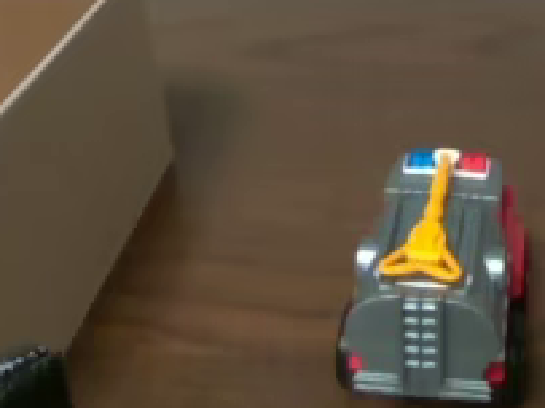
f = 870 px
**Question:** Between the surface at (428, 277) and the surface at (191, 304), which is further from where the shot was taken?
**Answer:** The surface at (191, 304)

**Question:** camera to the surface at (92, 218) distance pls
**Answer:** 37.3 cm

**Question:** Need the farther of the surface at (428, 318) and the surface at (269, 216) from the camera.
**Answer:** The surface at (269, 216)

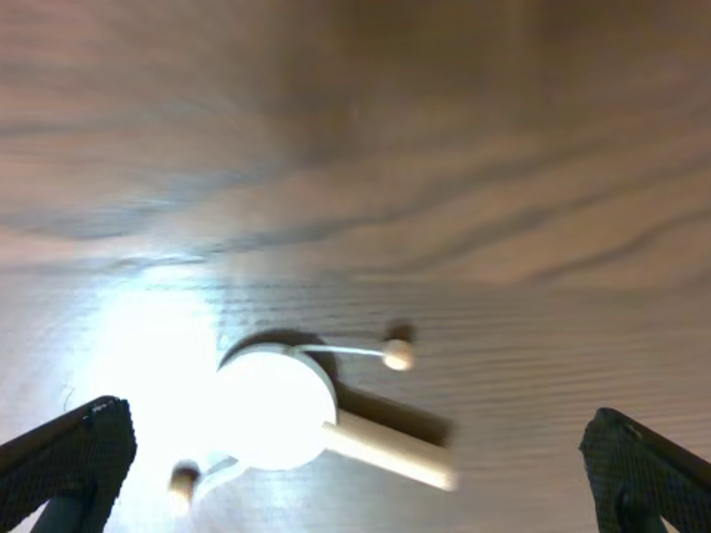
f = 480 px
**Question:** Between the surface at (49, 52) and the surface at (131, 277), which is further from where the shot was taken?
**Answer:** The surface at (131, 277)

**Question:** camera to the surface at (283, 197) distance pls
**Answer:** 17.2 cm

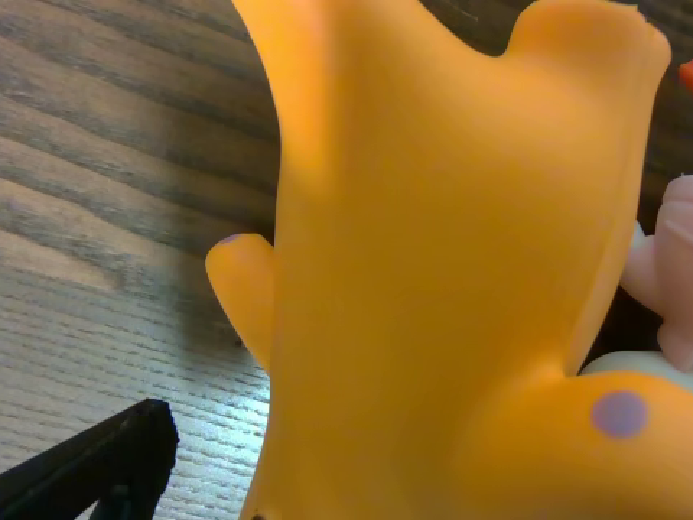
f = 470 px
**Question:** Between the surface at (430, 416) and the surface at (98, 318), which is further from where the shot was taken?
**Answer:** The surface at (98, 318)

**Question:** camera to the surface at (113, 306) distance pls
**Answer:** 12.9 cm

